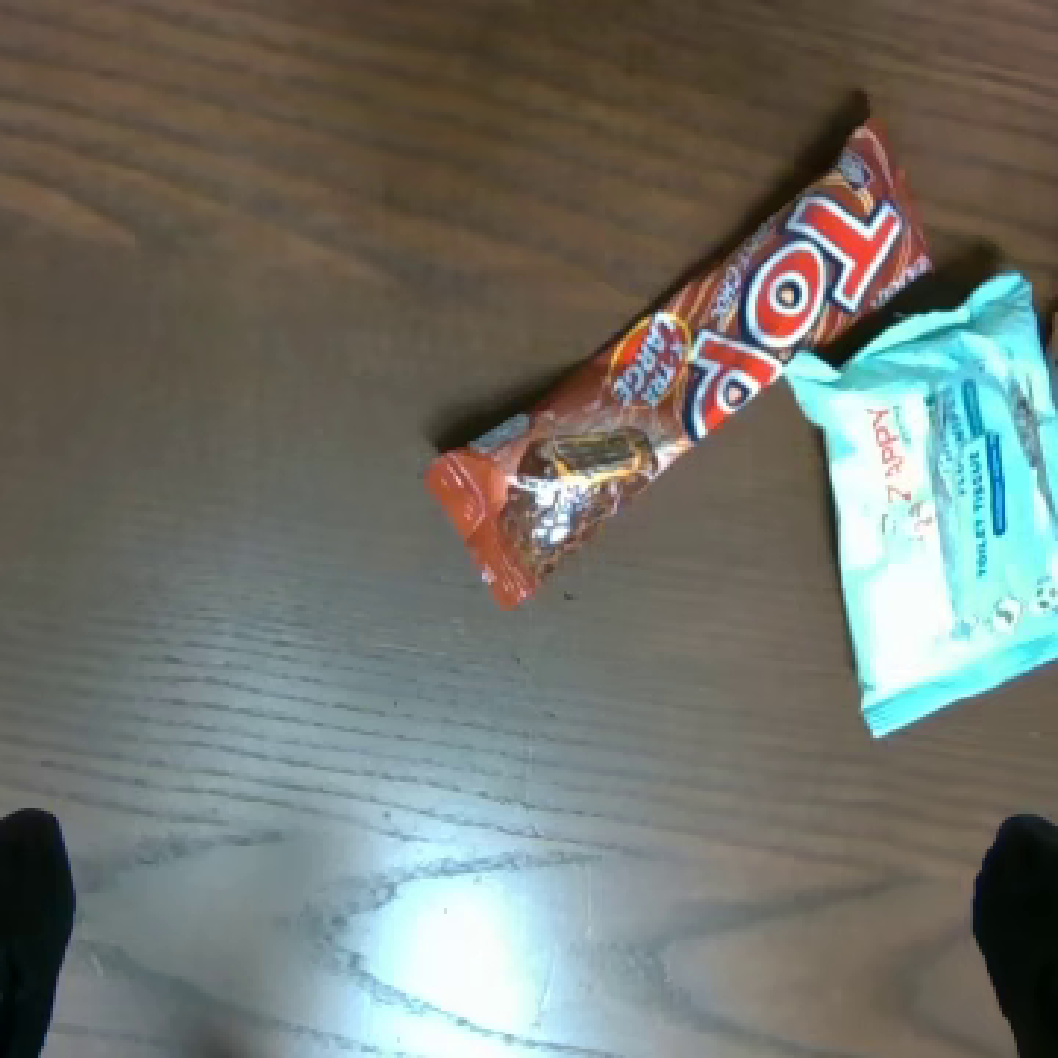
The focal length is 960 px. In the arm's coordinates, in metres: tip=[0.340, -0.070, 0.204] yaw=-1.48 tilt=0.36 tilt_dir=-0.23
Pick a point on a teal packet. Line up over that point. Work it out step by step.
Teal packet: at (933, 412)
Going straight down, the gripper lands at: (436, 560)
Gap right in the image: about 0.143 m
Gap up in the image: about 0.048 m
Image right, in the arm's axes = (cos(yaw), sin(yaw)) = (cos(-1.48), sin(-1.48)) = (0.091, -0.996)
Image up, in the arm's axes = (-sin(yaw), cos(yaw)) = (0.996, 0.091)
Move = gap right * image right + gap up * image up = 0.143 * (0.091, -0.996) + 0.048 * (0.996, 0.091) = (0.061, -0.138) m
Target = tip + move = (0.340, -0.070) + (0.061, -0.138) = (0.401, -0.208) m
Length of the move = sqrt(0.061^2 + (-0.138)^2) = 0.151 m
Lined up before the move (within 0.02 m)? 0.151 >= 0.02, so no
